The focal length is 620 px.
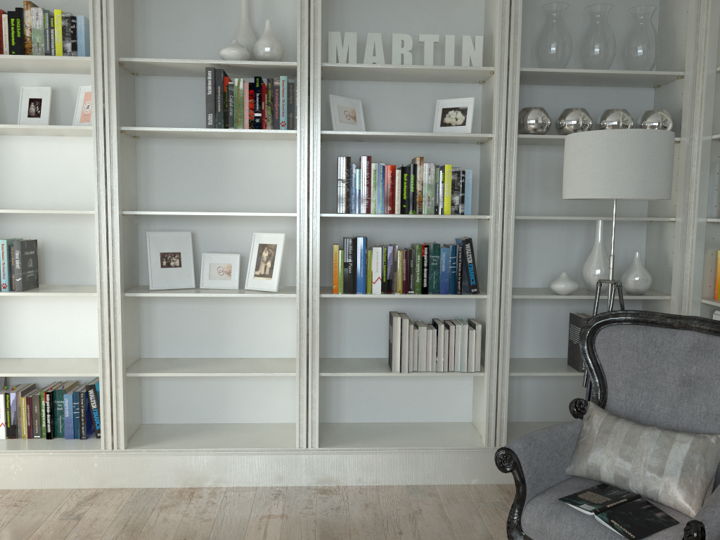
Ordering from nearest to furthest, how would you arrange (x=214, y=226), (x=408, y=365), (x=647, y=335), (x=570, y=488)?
(x=570, y=488), (x=647, y=335), (x=408, y=365), (x=214, y=226)

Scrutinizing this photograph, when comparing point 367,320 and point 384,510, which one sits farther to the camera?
point 367,320

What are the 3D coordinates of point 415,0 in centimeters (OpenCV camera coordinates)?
(30, -146, 336)

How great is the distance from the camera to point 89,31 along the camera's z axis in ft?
10.4

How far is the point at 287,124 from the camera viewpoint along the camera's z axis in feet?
10.1

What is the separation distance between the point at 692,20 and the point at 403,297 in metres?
1.98

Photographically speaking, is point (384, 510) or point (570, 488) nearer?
point (570, 488)

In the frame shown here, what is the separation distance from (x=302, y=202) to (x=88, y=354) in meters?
1.51

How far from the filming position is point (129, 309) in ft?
10.7

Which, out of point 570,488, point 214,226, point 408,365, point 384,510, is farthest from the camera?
point 214,226

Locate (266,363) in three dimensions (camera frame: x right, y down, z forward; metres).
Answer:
(-0.51, 0.51, 3.39)

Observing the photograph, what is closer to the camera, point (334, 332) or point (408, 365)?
point (408, 365)

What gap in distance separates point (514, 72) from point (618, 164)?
871 mm

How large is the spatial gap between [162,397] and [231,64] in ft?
6.05

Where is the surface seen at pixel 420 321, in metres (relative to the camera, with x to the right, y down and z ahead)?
(0.33, 0.28, 3.38)

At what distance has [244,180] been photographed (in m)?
3.41

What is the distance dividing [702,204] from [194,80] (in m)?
2.70

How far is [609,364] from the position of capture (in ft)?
8.15

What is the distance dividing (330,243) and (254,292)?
1.77ft

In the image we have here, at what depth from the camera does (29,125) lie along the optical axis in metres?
3.01

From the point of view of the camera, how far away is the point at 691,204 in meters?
3.16

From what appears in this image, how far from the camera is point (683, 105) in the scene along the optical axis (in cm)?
315

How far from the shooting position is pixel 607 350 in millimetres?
2493
